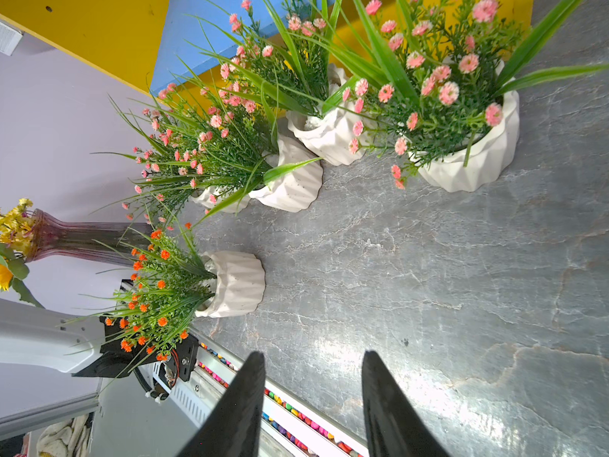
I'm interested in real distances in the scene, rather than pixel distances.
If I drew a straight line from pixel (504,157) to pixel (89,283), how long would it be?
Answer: 88.5 centimetres
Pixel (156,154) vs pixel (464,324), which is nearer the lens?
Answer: Pixel (464,324)
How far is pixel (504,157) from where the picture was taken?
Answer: 21.1 centimetres
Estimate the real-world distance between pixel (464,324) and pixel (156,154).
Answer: 41.0 centimetres
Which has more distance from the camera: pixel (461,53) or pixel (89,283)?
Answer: Pixel (89,283)
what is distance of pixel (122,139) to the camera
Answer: 69.2 centimetres
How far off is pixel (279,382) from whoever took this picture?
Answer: 35.5 centimetres
